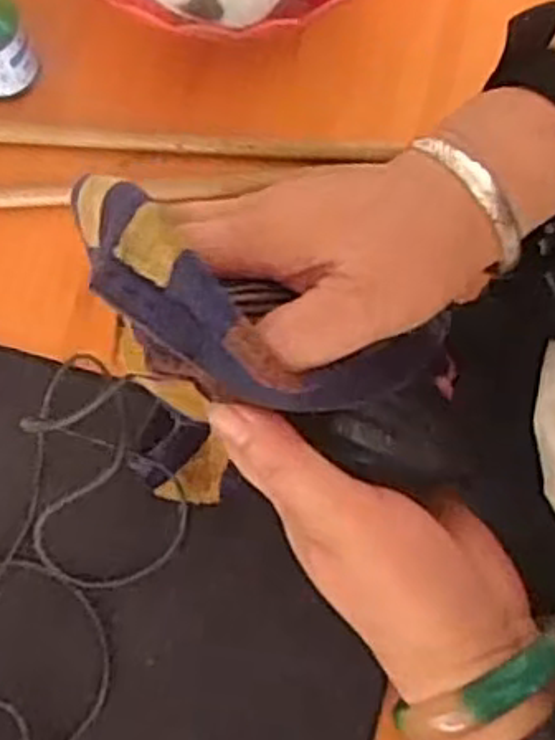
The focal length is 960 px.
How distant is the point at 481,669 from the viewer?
0.298m

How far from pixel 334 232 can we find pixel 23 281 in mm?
326

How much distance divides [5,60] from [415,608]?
0.414 metres

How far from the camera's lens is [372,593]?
0.992 feet

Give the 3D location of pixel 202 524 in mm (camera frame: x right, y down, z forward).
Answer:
(-42, 86, 545)

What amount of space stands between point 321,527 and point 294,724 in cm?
26.7

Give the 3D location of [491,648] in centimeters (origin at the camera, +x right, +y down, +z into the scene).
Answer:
(6.6, 8.6, 30.2)

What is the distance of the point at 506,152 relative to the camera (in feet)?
1.025

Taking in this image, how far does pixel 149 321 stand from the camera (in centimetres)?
30.4

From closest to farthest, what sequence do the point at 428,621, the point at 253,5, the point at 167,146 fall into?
the point at 428,621
the point at 253,5
the point at 167,146

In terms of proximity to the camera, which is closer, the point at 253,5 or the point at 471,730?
the point at 471,730

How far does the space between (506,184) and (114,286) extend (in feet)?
0.438

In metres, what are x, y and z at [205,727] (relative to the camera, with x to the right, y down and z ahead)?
(-0.038, 0.189, 0.525)

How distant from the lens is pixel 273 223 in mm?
314

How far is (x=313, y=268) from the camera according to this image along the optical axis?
30.8 cm

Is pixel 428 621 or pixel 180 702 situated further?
pixel 180 702

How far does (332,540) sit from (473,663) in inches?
2.20

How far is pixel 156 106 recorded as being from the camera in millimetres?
615

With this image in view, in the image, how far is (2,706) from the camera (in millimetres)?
513

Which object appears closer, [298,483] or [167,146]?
[298,483]

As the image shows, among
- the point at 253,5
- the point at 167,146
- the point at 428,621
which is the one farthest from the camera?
the point at 167,146

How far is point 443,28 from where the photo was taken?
1.943ft

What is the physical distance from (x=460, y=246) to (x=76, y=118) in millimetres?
399
